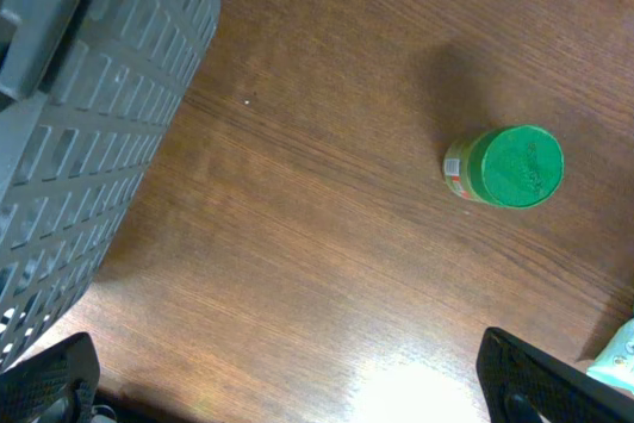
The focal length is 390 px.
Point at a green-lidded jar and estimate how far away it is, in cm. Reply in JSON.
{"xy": [505, 166], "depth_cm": 30.3}
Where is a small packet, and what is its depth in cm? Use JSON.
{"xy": [629, 367], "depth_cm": 39.3}
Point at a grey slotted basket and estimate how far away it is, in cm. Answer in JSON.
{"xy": [57, 155], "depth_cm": 18.1}
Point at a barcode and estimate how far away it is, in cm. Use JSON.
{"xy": [452, 162], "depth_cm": 36.1}
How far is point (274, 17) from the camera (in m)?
0.373
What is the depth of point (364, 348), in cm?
41.1
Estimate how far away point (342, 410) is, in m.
0.420
